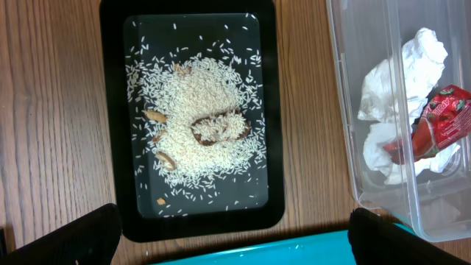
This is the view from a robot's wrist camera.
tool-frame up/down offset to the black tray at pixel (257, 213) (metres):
down: 0.159
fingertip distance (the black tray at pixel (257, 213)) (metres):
0.230
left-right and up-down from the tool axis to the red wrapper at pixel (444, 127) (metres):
right: 0.265; down: 0.054
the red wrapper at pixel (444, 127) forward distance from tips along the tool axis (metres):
0.204
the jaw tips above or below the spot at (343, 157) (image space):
below
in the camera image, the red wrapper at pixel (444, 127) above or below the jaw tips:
above
